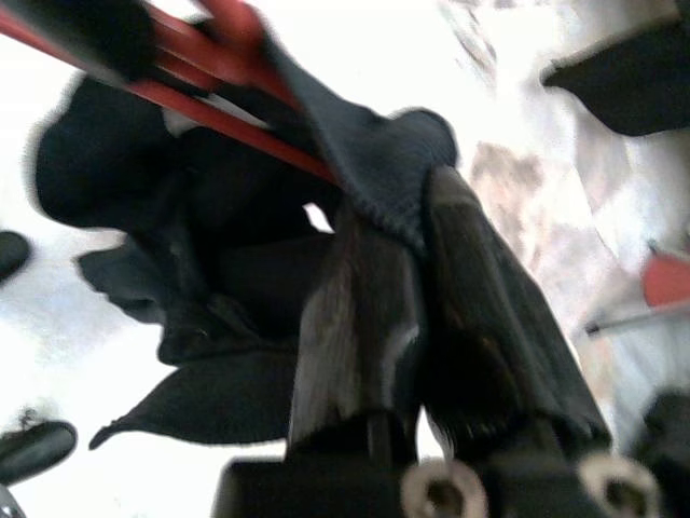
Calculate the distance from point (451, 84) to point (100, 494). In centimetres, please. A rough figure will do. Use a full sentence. As the crow flies, point (451, 84) to point (100, 494) is 106 centimetres.
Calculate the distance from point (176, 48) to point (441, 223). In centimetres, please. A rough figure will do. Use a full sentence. As the crow flies, point (176, 48) to point (441, 223) is 7 centimetres.
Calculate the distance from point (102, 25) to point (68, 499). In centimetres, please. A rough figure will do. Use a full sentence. As the crow flies, point (102, 25) to point (68, 499) is 80 centimetres.
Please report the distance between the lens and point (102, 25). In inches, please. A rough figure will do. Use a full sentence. Seen from the camera, point (102, 25) lies at a depth of 4 inches.
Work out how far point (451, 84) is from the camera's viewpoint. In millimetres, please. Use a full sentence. The z-distance from the camera to point (451, 84) is 1034 millimetres.
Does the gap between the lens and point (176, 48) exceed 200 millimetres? No.
